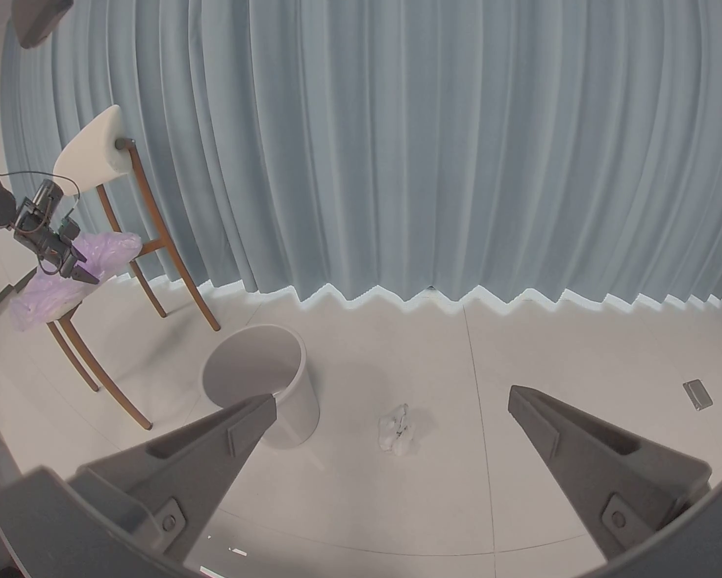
How far is the surface at (577,179) located from the surface at (571,396)? 0.606 m.
I'm trying to tell which is farther from the camera, the surface at (343,47) or the surface at (386,305). The surface at (386,305).
I want to know how far the surface at (349,339) is from the surface at (582,150). 0.891 m.
the depth at the surface at (571,396)? 0.503 m.
How far is the surface at (582,150) from where the picture was taken? 0.471 m.
how far away is the surface at (577,179) from the camera in this shot 0.521 m.
Compute the depth of the surface at (349,339) in camera coordinates. 0.798 m.
